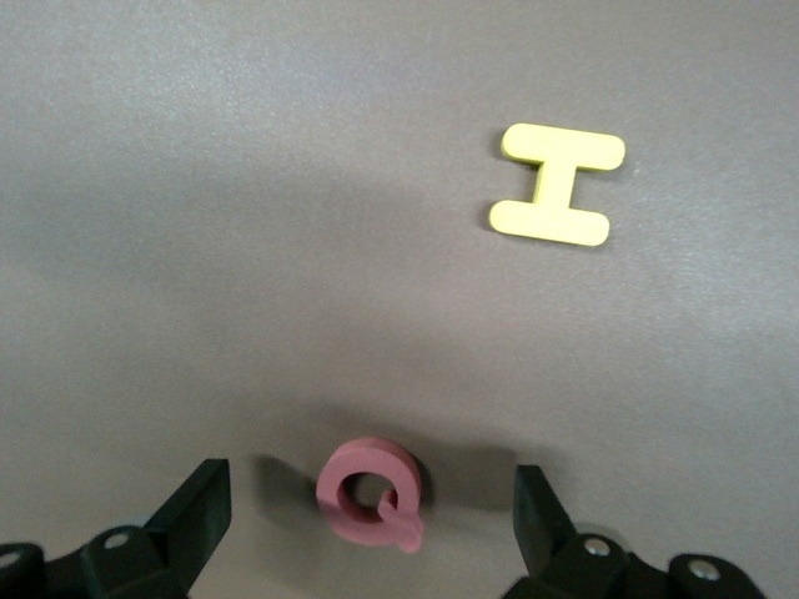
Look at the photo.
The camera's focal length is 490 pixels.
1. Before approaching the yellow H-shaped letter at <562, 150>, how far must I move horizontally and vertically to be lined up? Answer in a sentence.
Relative to where the gripper currently aims, the yellow H-shaped letter at <562, 150> lies 0.053 meters to the right and 0.106 meters up.
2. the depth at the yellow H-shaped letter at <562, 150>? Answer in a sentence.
The estimated depth of the yellow H-shaped letter at <562, 150> from the camera is 0.128 meters.
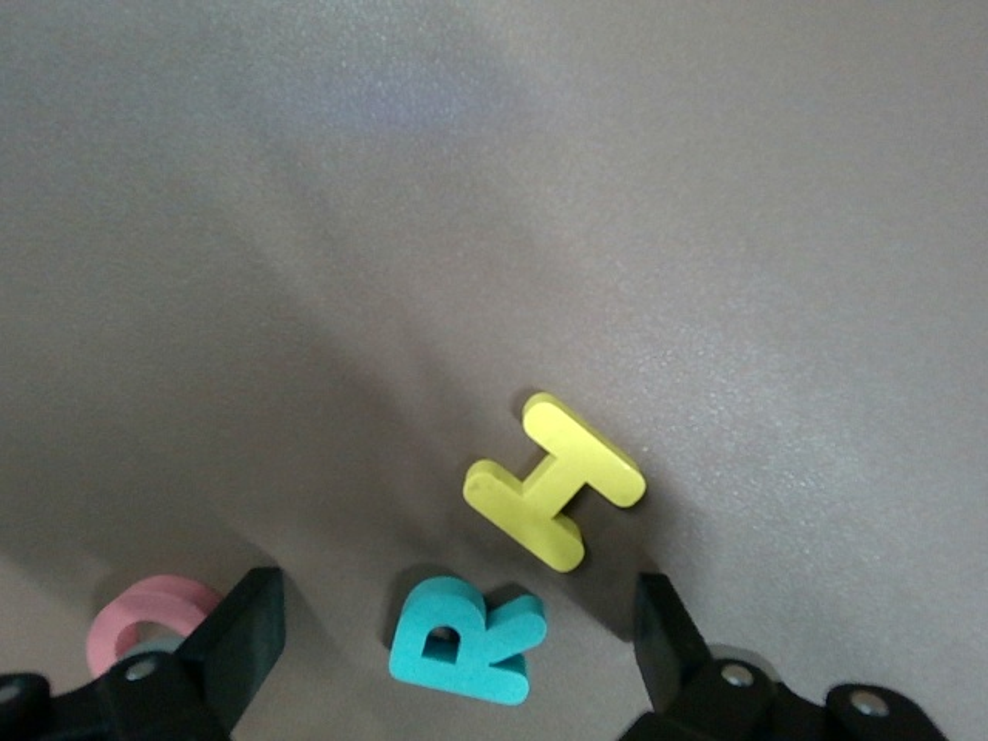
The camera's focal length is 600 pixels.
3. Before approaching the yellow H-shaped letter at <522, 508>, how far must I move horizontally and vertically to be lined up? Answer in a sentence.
Relative to where the gripper currently aims, the yellow H-shaped letter at <522, 508> lies 0.016 meters to the right and 0.036 meters up.
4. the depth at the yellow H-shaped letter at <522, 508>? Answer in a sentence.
The estimated depth of the yellow H-shaped letter at <522, 508> from the camera is 0.131 meters.
